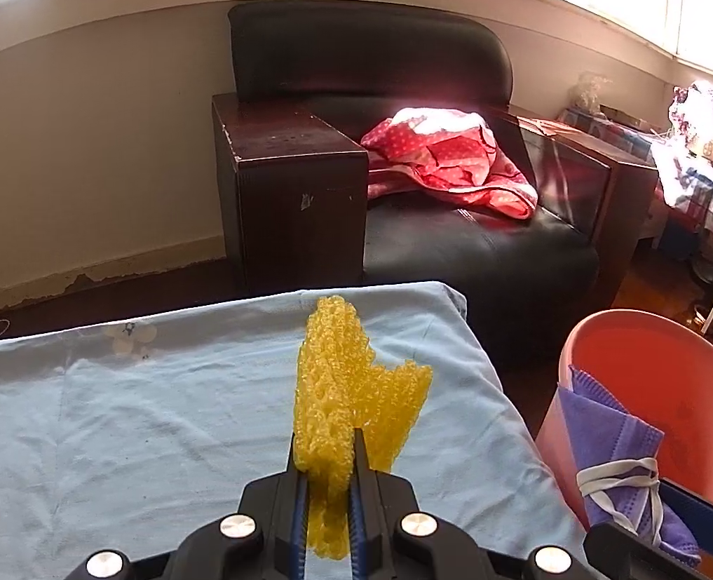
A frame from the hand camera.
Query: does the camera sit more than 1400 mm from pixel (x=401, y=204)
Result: no
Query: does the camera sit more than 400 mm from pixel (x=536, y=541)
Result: no
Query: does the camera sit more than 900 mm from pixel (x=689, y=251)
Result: yes
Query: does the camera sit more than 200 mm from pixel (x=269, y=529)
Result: no
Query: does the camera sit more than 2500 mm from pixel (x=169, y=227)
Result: no
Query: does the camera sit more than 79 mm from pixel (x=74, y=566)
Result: yes
